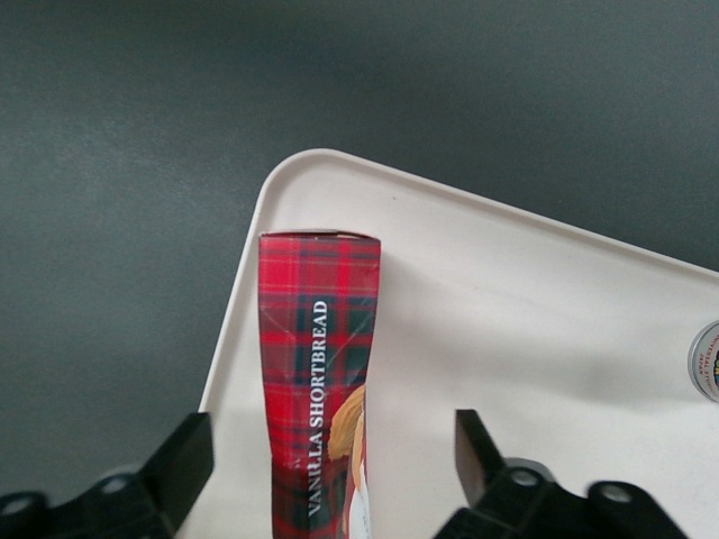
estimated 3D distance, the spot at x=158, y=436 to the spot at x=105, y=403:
3.4 centimetres
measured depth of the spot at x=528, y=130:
25.3 centimetres
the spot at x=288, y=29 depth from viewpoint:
23.7 centimetres
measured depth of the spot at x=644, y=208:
26.2 centimetres
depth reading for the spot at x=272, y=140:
23.8 centimetres
